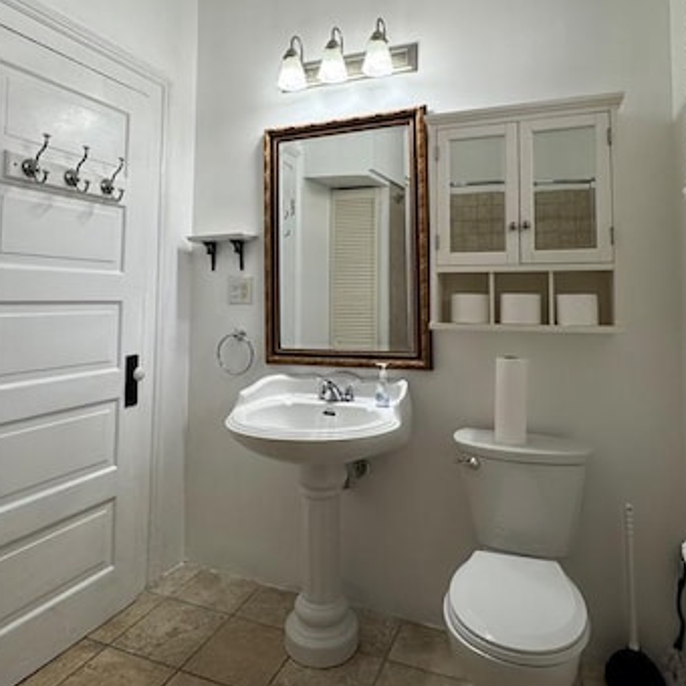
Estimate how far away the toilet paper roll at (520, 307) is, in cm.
165.6
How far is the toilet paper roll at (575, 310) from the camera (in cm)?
159.8
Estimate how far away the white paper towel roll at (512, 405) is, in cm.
159.7
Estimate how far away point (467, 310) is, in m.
1.731
